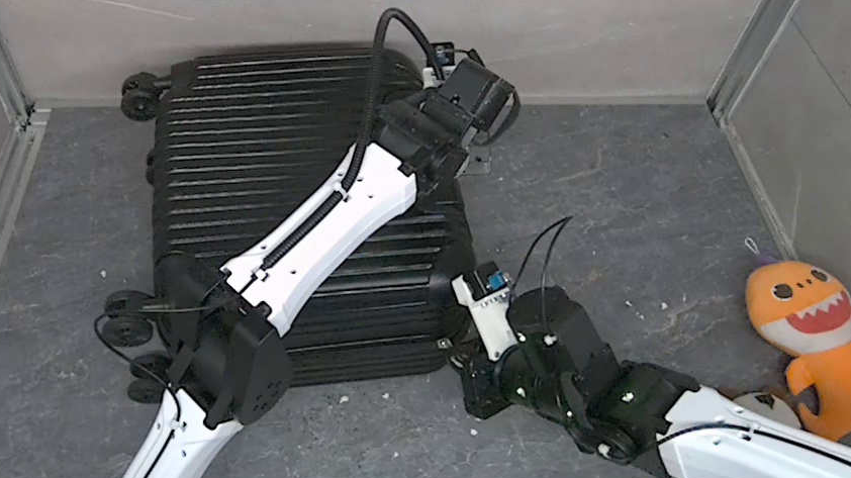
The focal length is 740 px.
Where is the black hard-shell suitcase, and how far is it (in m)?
(392, 308), 0.784 m
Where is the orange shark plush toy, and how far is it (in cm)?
(802, 311), 90.1 cm
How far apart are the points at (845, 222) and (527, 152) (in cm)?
43.4
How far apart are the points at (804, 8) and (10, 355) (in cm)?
121.4
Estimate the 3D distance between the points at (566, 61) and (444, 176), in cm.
63.7
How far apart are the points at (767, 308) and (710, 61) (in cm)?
45.8
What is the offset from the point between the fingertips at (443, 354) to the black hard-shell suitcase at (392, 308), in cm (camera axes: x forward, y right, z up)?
-5.6, -6.2, 6.3
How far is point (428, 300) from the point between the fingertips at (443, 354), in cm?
9.2
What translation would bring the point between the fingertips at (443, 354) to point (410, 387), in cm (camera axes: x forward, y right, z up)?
8.3, -2.8, -6.3
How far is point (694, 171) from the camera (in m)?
1.149
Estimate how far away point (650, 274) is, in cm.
103.0
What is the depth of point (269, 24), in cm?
115.1
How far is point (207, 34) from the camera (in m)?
1.150
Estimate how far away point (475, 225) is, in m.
1.088
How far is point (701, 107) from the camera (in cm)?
124.1
